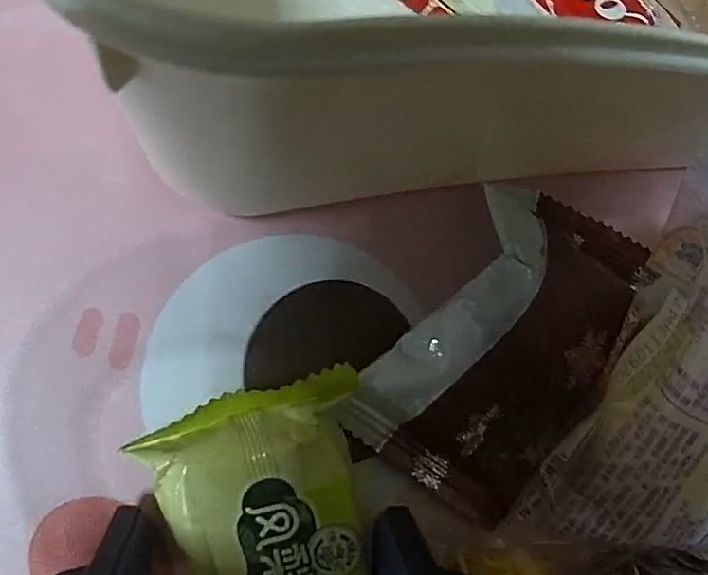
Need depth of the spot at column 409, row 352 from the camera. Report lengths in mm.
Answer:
121 mm
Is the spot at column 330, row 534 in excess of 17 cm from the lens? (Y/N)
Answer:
N
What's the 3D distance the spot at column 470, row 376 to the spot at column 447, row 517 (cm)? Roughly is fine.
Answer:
3 cm
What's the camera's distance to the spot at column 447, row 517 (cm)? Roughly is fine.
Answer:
12 cm
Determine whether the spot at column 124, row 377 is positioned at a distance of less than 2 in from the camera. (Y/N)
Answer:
N
